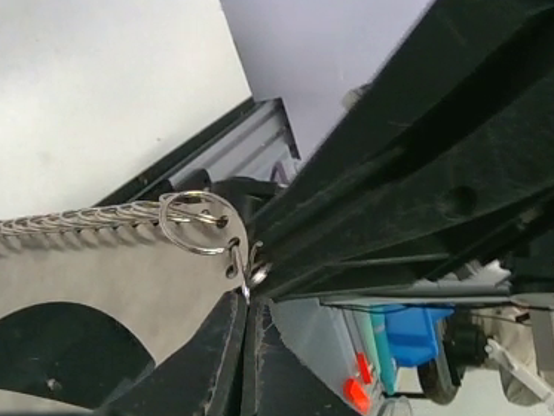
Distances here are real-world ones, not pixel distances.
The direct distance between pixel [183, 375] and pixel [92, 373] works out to 11.2 cm.
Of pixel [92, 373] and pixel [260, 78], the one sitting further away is pixel [260, 78].
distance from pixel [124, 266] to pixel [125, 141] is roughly 40.4 cm
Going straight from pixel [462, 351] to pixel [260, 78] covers 94.9 cm.
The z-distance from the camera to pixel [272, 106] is 80.3 cm.
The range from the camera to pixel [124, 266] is 18.2 cm.
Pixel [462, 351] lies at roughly 143.0 cm from the camera.
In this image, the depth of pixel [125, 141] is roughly 56.5 cm.
